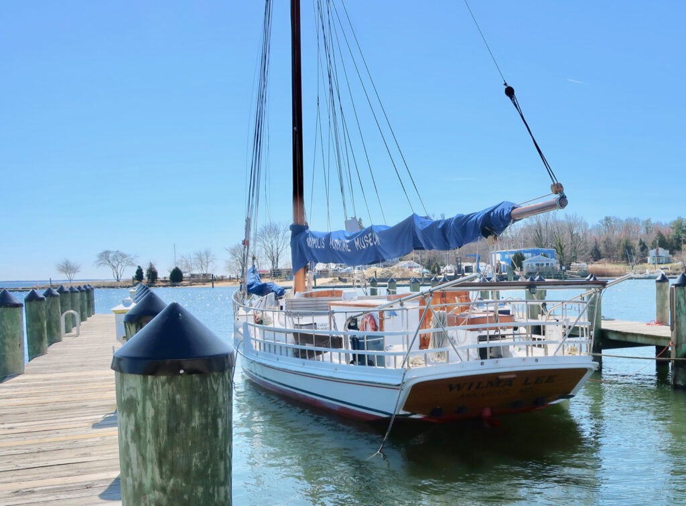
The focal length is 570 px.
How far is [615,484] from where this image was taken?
27.7 ft

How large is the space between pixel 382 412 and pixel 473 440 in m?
1.81

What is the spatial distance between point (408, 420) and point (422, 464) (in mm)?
1321

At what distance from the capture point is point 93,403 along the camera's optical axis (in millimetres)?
8266

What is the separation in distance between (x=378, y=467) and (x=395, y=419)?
1505mm

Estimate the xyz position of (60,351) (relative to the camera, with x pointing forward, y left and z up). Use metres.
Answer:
(13.80, 6.83, -2.39)

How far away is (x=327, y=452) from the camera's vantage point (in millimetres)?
10094

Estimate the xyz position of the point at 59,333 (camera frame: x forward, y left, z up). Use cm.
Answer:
(1598, 793, -226)

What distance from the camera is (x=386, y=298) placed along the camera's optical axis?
1412cm

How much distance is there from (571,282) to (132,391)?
828cm

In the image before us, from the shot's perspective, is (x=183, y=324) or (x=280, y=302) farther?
(x=280, y=302)

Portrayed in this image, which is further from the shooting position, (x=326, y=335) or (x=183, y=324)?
(x=326, y=335)

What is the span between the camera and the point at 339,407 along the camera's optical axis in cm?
1131

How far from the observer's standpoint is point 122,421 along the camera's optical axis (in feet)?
9.41

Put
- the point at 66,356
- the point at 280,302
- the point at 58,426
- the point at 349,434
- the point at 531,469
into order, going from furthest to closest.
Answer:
the point at 280,302 > the point at 66,356 > the point at 349,434 > the point at 531,469 > the point at 58,426

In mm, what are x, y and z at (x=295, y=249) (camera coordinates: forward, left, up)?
(17312, 1454, 112)

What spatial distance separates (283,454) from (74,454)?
4785 mm

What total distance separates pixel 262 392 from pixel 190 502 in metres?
12.6

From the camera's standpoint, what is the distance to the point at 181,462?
2.84 meters

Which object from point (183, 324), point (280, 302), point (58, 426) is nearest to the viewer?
point (183, 324)

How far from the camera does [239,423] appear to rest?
1251 cm

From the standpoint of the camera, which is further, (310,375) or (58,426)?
(310,375)

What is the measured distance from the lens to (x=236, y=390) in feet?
52.6
